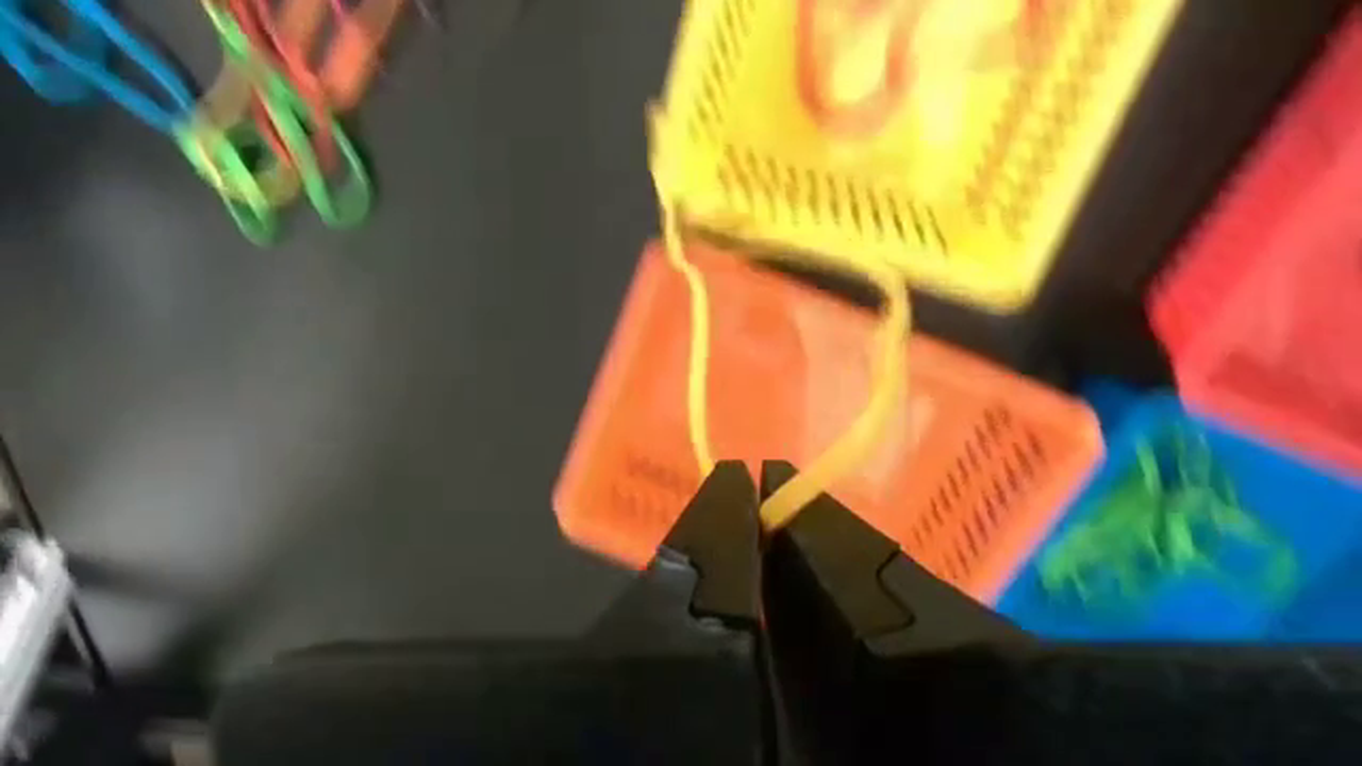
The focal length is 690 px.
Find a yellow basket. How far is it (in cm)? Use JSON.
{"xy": [943, 194], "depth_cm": 24.0}
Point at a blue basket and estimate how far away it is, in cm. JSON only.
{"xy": [1299, 498], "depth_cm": 27.0}
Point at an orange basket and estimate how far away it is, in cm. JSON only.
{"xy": [962, 486], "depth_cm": 26.7}
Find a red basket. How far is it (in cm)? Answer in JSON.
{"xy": [1292, 326], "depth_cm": 24.5}
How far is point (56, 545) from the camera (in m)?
0.362
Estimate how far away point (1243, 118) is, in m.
0.226
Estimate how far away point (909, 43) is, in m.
0.225
